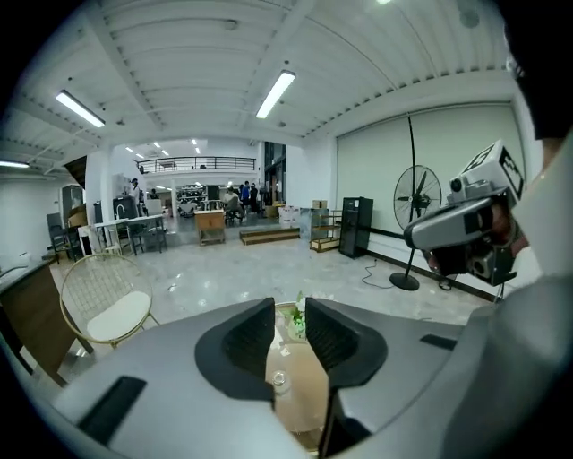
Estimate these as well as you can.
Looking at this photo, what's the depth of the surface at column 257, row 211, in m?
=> 6.81
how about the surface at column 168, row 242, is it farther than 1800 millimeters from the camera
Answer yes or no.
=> yes
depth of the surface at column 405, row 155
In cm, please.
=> 167
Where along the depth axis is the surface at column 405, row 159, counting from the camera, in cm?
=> 169
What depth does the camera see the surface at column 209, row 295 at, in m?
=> 1.27
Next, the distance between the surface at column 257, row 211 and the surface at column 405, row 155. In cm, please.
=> 624
